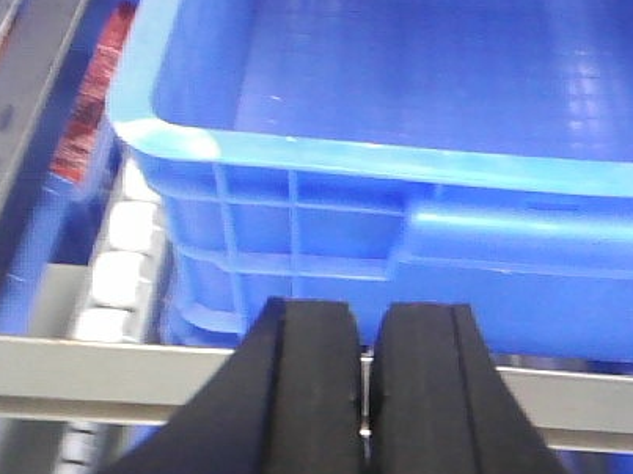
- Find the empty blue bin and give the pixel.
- [487, 49]
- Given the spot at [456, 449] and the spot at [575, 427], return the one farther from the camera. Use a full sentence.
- Of the pair the spot at [456, 449] and the spot at [575, 427], the one farther out is the spot at [575, 427].
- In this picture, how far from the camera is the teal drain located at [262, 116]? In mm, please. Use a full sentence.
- No teal drain in view, so I can't say.
